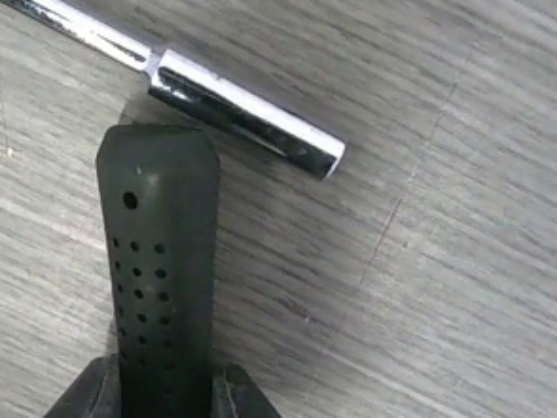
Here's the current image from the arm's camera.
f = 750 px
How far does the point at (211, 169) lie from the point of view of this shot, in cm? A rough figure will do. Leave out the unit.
12
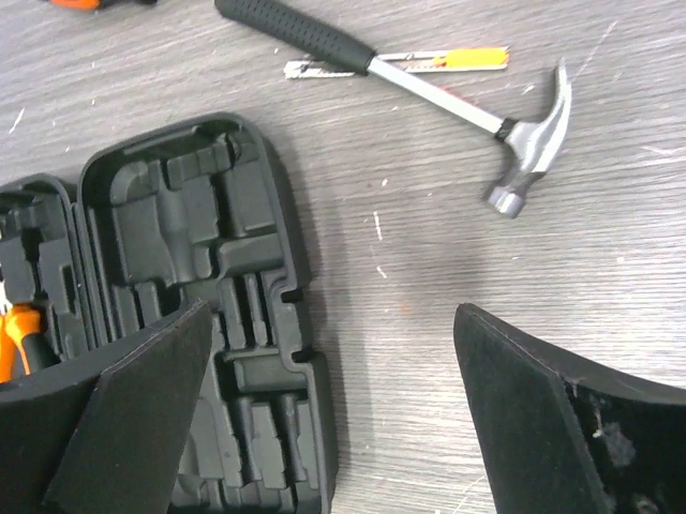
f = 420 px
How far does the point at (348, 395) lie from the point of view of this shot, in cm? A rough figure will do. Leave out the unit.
25
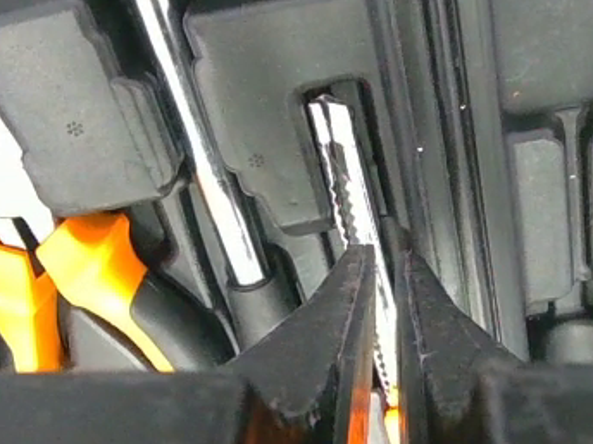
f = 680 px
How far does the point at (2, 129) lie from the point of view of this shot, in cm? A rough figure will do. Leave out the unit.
16
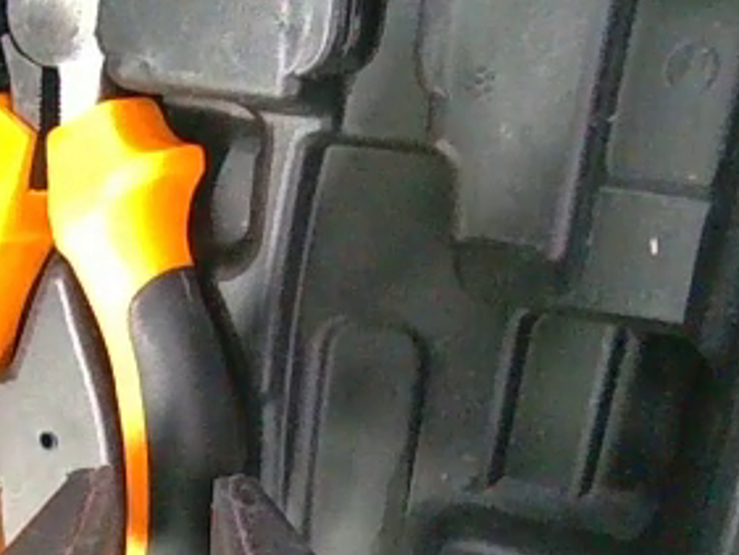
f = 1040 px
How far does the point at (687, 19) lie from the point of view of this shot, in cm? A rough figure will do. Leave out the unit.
12
